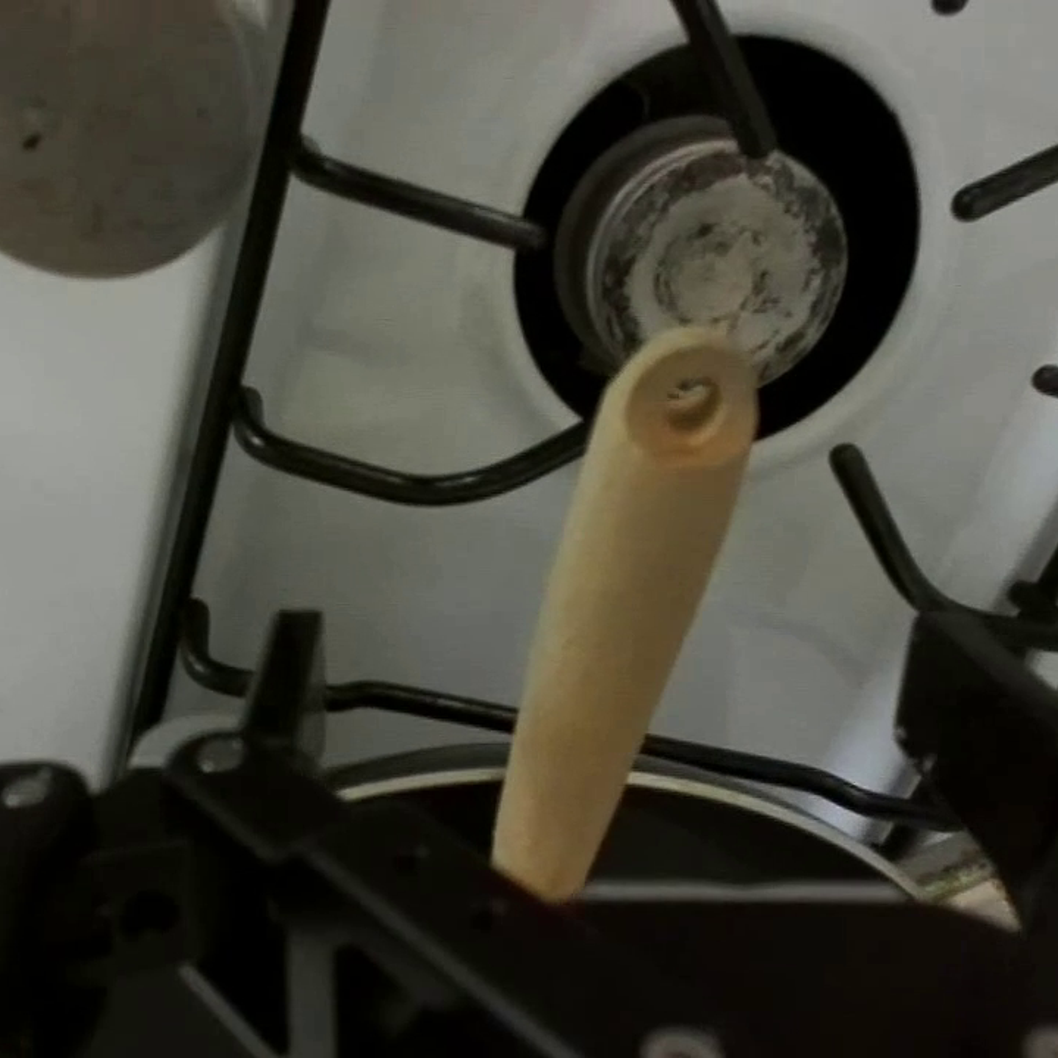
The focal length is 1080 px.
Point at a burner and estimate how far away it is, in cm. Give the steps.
Location: (707, 237)
Edge pixels: (523, 210), (916, 252)
Apparent span = √((916 − 523)² + (252 − 210)²) = 395 px
True span ≈ 9.8 cm
Depth = focal length × true span / apparent span = 1080 × 9.8 / 395 = 26.8 cm
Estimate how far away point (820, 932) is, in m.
0.09
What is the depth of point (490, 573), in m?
0.29
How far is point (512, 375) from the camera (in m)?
0.27
